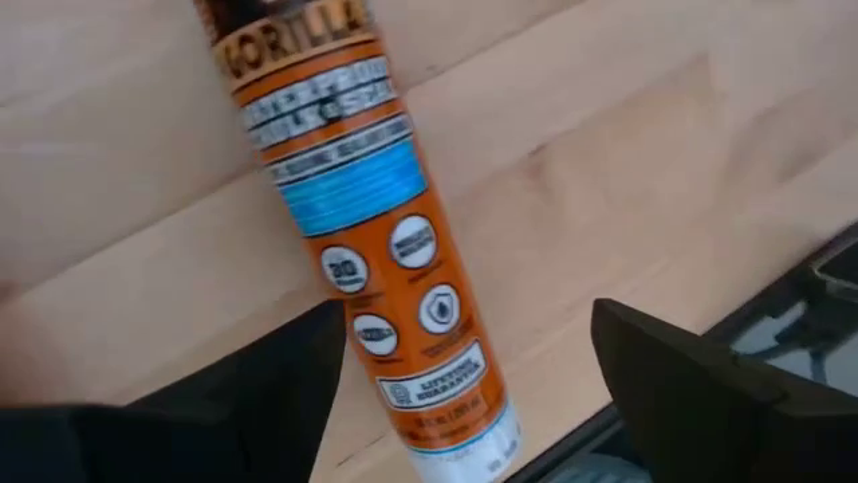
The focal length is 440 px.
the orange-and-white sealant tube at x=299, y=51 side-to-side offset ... Left 45 mm.
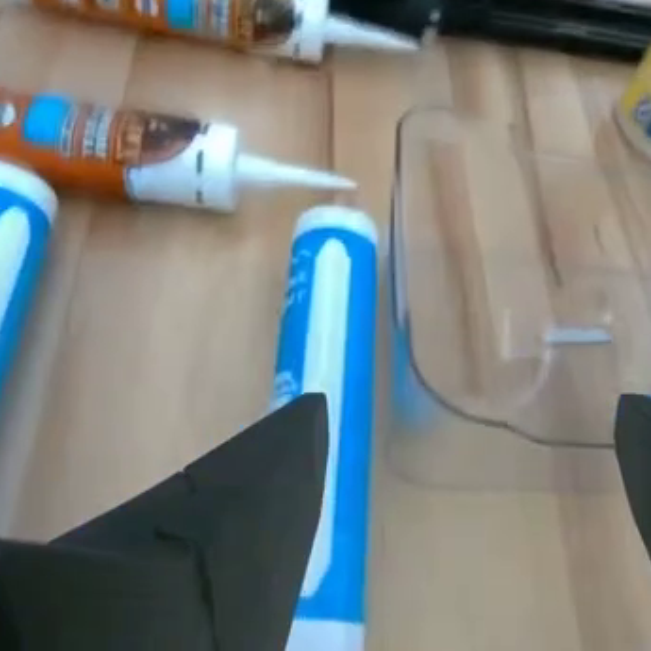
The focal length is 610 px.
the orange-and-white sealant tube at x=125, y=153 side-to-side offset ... Left 166 mm.
